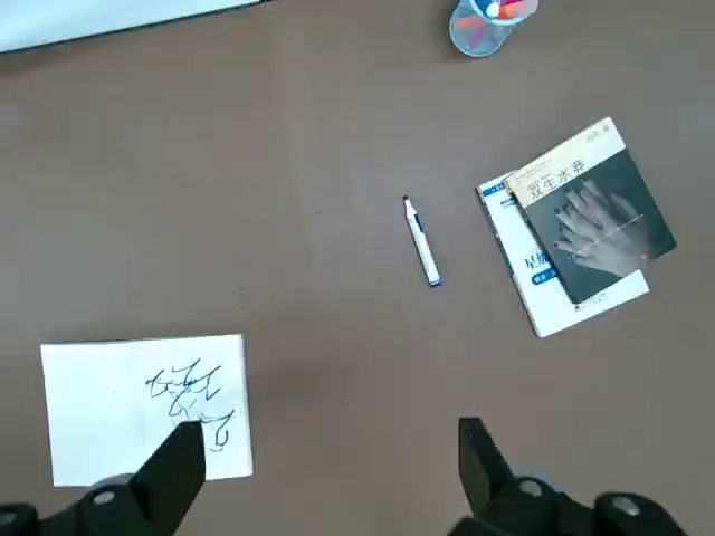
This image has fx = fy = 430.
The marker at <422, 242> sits 61.8 cm from the camera.
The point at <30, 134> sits 61.4 cm from the camera.
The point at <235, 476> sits 63.6 cm from the camera.
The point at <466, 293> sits 63.0 cm from the camera.
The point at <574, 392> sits 63.9 cm from the camera.
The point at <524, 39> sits 61.4 cm from the camera.
